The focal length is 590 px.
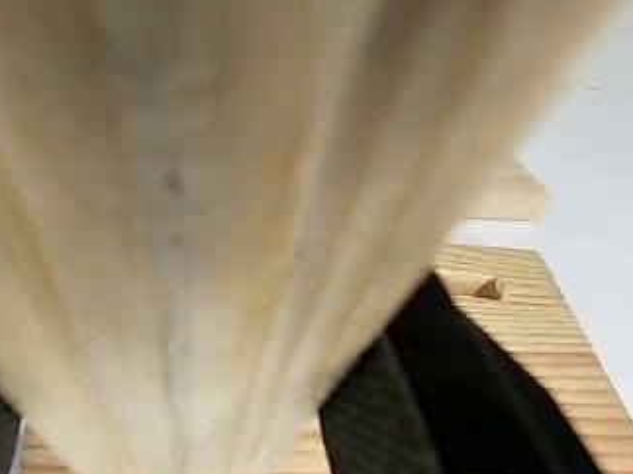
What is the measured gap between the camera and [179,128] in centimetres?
4.5

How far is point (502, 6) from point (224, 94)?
2.2 centimetres

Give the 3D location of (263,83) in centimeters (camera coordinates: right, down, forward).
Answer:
(-0.4, -1.2, 4.4)

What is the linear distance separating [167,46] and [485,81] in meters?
0.027

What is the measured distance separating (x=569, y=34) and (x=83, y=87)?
43mm

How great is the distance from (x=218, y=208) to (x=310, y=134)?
10 mm

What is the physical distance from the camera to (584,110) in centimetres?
47.0

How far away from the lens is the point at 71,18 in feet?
0.124

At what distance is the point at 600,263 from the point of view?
0.365 meters

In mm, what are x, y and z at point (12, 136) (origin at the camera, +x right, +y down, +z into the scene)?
(-24, -8, 43)

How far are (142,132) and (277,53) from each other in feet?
0.039

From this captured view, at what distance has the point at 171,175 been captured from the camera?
47mm

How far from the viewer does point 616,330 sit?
336 mm

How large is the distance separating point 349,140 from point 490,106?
1.4 centimetres

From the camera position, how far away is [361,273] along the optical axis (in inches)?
2.52

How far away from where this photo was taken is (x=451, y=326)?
0.231ft

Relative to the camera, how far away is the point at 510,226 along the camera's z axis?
0.358 meters

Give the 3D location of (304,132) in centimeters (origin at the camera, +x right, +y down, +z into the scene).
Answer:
(-0.1, -0.8, 4.8)
